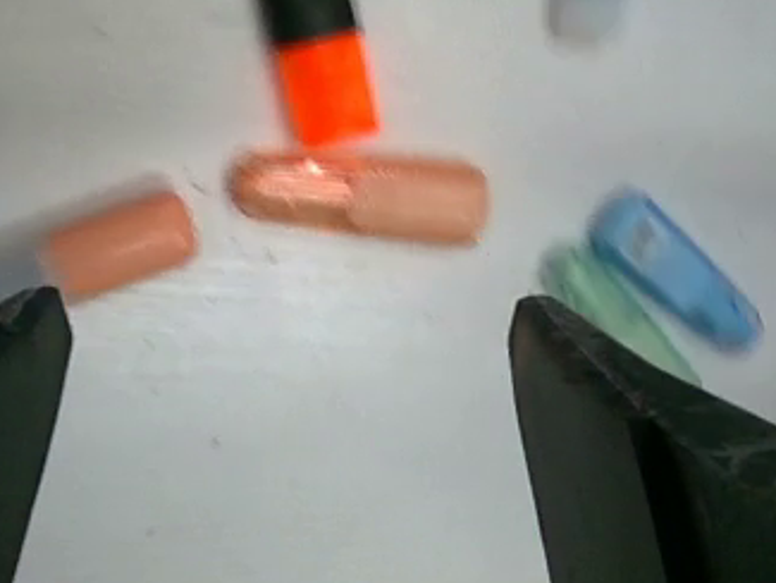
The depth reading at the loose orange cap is 29.5 cm.
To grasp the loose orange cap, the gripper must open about 2.8 cm.
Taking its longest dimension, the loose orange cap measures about 8.5 cm.
